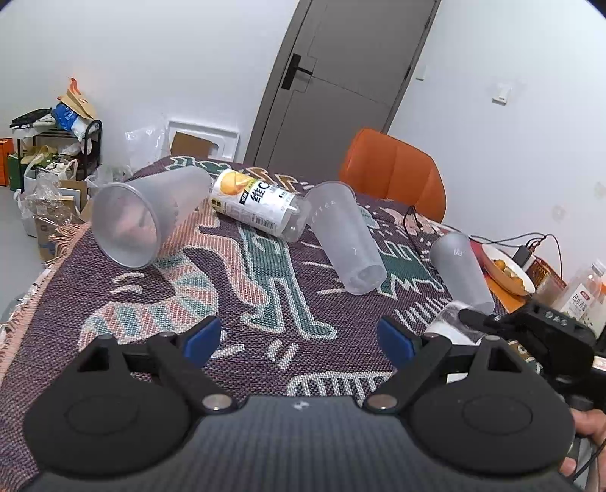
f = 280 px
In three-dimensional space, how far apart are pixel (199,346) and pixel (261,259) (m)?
~0.218 m.
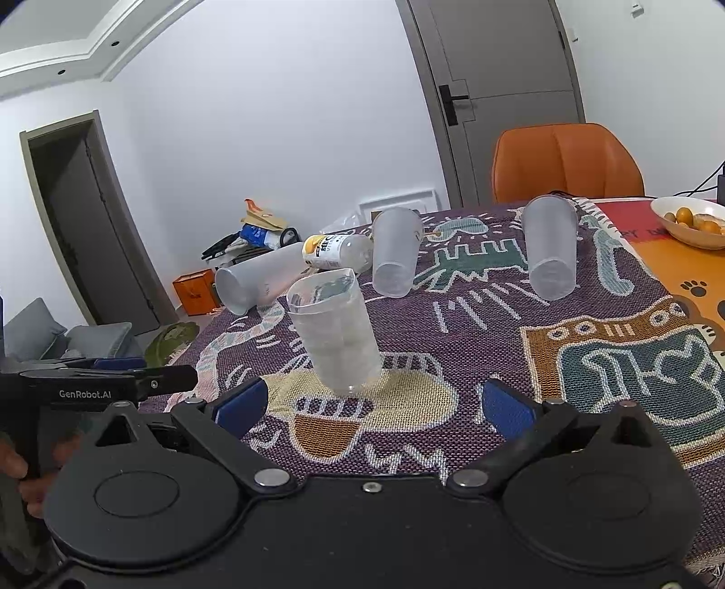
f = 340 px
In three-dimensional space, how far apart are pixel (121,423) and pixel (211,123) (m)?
~2.377 m.
